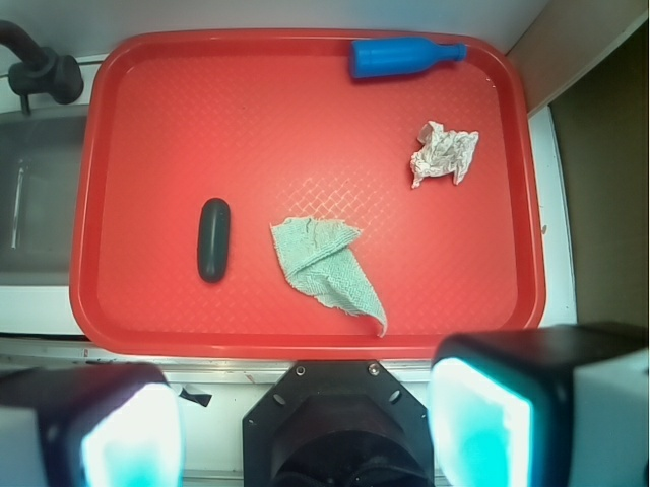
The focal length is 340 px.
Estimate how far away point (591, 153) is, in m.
0.279
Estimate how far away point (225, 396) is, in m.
0.285
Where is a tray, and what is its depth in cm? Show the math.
Pixel: (304, 321)
Edge pixels: (78, 195), (535, 195)
Span in the image = 535 - 78 = 457 px
True span ≈ 41.5 cm
Depth = focal length × true span / span in the image = 340 × 41.5 / 457 = 30.9 cm
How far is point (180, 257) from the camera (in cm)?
29.8
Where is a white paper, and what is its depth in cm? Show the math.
Pixel: (445, 151)
Edge pixels: (414, 152), (469, 166)
Span in the image = √((469 - 414)² + (166 - 152)²) = 57 px
True span ≈ 5.1 cm
Depth = focal length × true span / span in the image = 340 × 5.1 / 57 = 30.4 cm
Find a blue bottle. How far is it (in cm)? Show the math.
Pixel: (402, 58)
Edge pixels: (406, 36), (409, 74)
Span in the image = √((409 - 406)² + (74 - 36)²) = 38 px
True span ≈ 3.5 cm
Depth = focal length × true span / span in the image = 340 × 3.5 / 38 = 31.3 cm
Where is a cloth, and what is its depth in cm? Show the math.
Pixel: (327, 266)
Edge pixels: (295, 289), (361, 268)
Span in the image = √((361 - 295)² + (289 - 268)²) = 69 px
True span ≈ 6.0 cm
Depth = focal length × true span / span in the image = 340 × 6.0 / 69 = 29.6 cm
